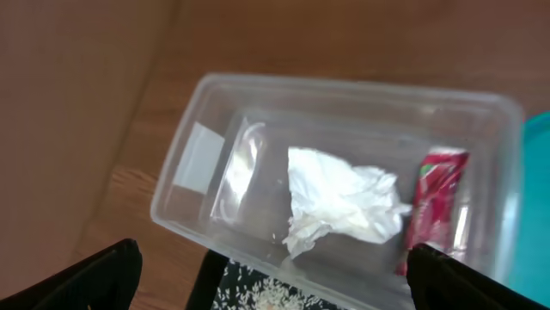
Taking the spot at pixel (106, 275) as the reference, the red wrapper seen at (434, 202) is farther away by 7.9 in.
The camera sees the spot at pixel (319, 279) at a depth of 12.5 in.
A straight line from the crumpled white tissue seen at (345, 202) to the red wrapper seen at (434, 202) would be 3.4 in long.
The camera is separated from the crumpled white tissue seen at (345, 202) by 11.7 in.
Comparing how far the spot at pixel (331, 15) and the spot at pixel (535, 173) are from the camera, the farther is the spot at pixel (331, 15).
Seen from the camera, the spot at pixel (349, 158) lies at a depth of 13.5 in.
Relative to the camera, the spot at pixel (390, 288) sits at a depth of 11.3 in.
